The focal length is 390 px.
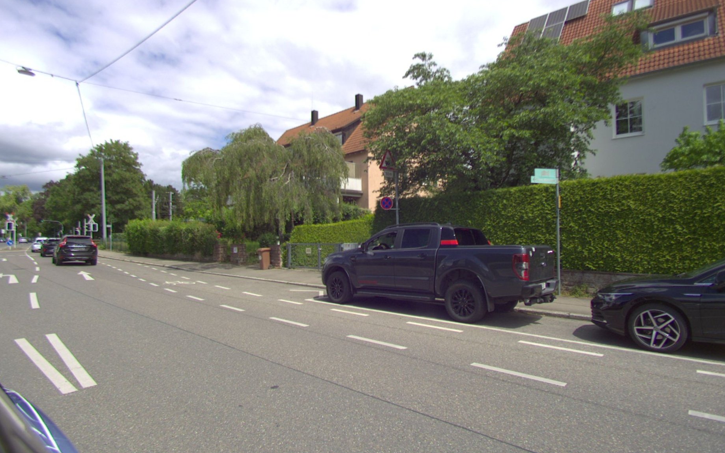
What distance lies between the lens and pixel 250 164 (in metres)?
17.8

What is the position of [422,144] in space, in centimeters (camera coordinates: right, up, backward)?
(177, 235, -1161)

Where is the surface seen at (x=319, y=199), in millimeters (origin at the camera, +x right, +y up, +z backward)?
(-2179, 1350, -19791)

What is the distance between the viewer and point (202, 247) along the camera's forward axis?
2191cm

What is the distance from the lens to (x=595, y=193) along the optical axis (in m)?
9.39

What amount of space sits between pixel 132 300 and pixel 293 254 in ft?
27.8

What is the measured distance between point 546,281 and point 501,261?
1.16 metres

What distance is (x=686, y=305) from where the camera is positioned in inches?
205

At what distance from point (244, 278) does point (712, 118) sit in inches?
722

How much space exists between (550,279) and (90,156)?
76.5 m

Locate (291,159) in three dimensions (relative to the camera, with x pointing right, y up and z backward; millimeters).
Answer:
(-3615, 3287, -19845)

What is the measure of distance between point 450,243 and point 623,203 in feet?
15.0

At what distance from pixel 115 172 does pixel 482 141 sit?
70812 millimetres

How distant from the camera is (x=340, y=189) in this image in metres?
21.8

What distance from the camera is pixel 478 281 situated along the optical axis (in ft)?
23.6

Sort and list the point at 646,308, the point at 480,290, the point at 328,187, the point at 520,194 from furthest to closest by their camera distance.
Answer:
1. the point at 328,187
2. the point at 520,194
3. the point at 480,290
4. the point at 646,308

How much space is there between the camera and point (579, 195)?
9.61 metres

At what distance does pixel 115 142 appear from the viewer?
6636 centimetres

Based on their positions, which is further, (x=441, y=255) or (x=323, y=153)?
(x=323, y=153)

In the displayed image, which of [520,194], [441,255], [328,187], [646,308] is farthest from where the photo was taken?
[328,187]

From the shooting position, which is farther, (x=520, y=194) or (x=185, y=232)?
(x=185, y=232)

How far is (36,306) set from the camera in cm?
824

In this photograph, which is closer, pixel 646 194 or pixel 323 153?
pixel 646 194
